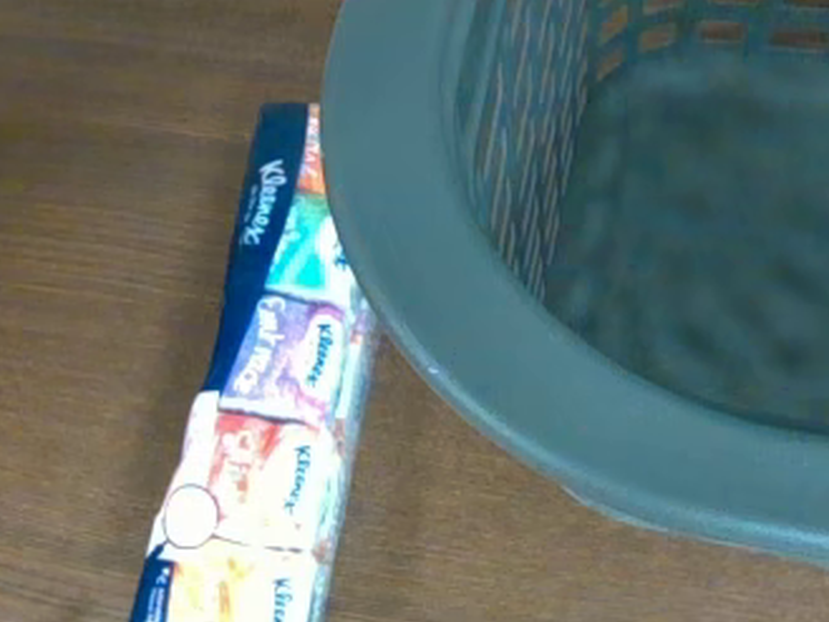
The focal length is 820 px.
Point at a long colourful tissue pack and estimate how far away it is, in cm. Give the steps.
Position in the image: (253, 509)
Endpoints: (206, 375), (361, 412)
Apparent size = √((361 − 206)² + (412 − 375)²) = 159 px
True size ≈ 7.2 cm
Depth = focal length × true size ÷ apparent size = 820 × 7.2 ÷ 159 = 37.1 cm
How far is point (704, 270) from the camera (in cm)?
36.7
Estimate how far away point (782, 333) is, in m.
0.35
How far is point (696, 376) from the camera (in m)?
0.35
